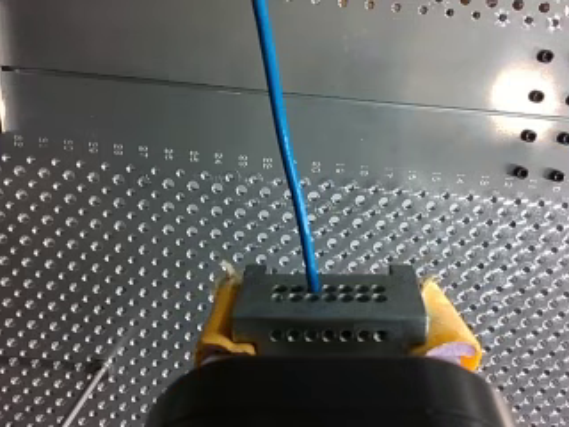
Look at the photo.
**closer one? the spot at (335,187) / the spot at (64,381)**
The spot at (335,187).

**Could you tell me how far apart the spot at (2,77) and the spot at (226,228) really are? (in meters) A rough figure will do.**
0.21 m.

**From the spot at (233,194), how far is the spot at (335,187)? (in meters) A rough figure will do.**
0.08 m.

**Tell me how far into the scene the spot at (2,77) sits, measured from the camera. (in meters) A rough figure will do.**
0.43 m.

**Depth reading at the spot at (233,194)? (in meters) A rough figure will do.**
0.45 m.

